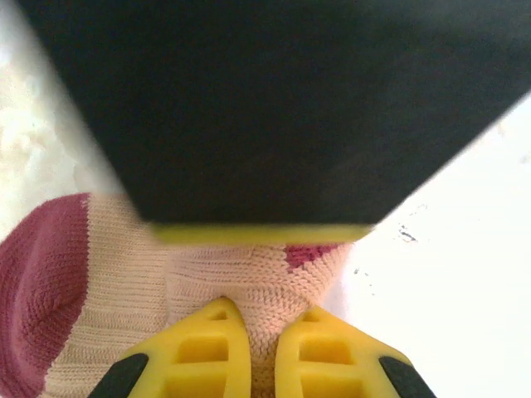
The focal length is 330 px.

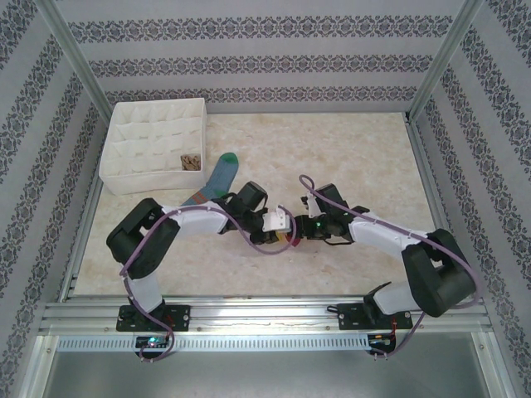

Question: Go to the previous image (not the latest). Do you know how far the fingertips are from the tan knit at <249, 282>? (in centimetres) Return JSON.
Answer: {"value_cm": 2}

